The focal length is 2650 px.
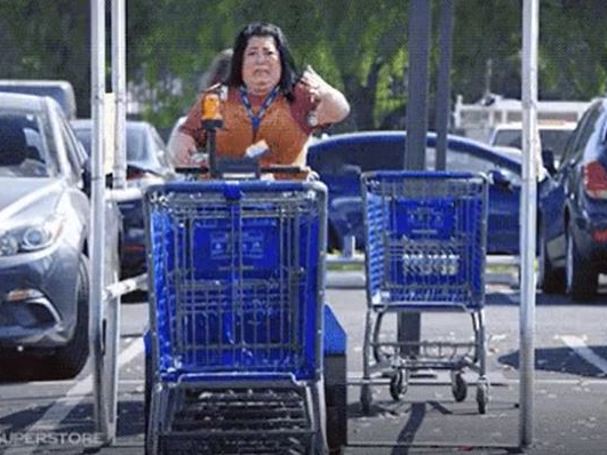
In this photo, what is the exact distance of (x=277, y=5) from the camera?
17032 millimetres

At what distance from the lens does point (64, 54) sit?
95.5ft

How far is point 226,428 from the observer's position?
10.2m

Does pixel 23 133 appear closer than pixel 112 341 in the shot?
No

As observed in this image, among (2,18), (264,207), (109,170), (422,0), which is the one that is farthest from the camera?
(2,18)

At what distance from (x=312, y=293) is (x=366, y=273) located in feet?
10.2

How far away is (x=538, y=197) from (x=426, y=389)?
37.7ft

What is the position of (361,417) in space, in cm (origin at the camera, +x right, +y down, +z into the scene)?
(28, 90, 1254)

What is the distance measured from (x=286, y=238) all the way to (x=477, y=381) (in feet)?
10.6

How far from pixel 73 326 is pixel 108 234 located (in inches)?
115

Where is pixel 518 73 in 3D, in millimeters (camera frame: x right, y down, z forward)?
(2811, -2011, 34673)

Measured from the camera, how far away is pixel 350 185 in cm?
2486

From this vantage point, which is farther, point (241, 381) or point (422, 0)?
point (422, 0)

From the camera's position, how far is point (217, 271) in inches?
382

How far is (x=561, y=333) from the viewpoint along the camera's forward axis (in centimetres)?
1833

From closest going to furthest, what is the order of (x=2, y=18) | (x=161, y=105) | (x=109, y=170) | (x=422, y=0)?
(x=109, y=170) < (x=422, y=0) < (x=2, y=18) < (x=161, y=105)

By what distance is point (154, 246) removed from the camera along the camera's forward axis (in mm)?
9651

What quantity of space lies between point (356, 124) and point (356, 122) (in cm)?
3

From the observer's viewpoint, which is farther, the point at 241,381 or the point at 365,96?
the point at 365,96

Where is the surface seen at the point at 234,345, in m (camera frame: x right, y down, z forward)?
(-0.25, 0.44, 9.76)

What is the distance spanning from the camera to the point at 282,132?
11.7 meters

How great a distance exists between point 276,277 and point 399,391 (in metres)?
3.48

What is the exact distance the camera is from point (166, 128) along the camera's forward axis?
36542 millimetres
